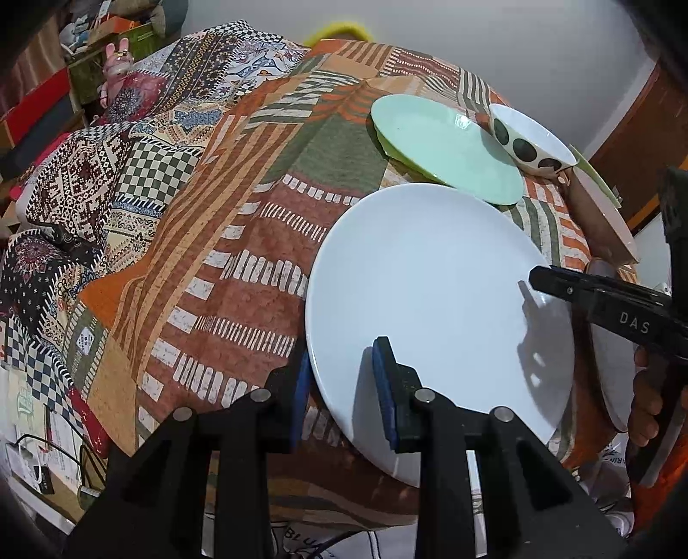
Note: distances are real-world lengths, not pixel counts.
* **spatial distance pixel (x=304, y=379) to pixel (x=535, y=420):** 15 cm
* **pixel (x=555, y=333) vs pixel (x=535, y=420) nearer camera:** pixel (x=535, y=420)
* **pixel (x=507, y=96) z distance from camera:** 116 cm
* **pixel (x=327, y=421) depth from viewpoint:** 11 cm
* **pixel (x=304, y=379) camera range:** 10 cm
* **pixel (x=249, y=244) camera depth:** 16 cm
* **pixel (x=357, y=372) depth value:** 11 cm
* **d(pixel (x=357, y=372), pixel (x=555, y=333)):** 16 cm
